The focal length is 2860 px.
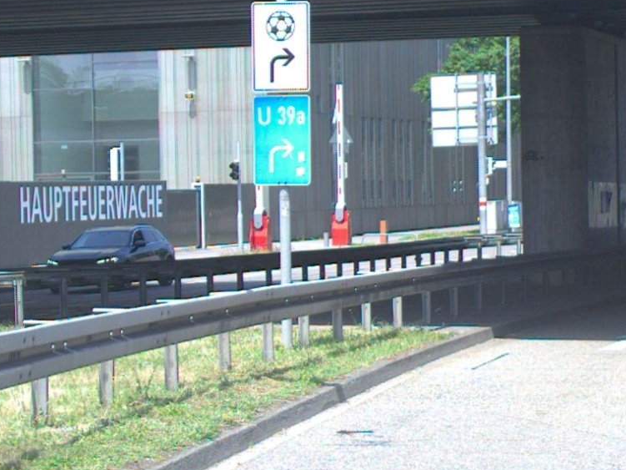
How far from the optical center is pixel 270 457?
1837 centimetres

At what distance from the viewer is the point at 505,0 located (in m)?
48.6

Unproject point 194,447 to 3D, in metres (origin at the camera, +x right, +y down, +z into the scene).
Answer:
(-0.70, 1.25, 16.93)

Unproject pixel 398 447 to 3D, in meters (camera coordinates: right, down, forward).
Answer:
(0.58, 1.43, 19.44)

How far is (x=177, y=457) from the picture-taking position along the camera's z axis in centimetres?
1648

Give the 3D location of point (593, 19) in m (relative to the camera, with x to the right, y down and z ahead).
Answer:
(5.15, -3.92, 52.53)

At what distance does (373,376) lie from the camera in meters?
24.7

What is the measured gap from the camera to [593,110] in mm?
51988

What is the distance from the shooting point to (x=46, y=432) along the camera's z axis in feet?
57.9

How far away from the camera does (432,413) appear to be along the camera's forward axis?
2238cm

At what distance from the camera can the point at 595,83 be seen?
52.0 m

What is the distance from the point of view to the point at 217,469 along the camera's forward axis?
1680 cm
